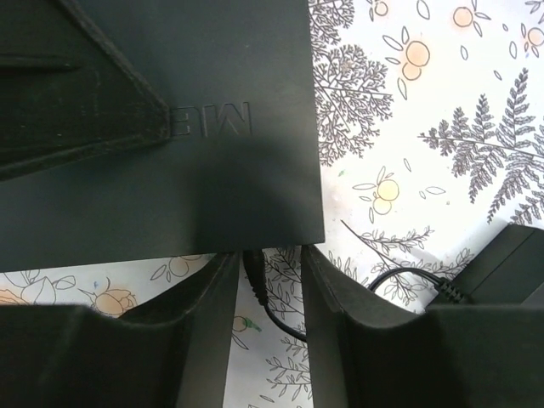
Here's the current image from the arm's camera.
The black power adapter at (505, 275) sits 3.9 in from the gripper's fingertips.
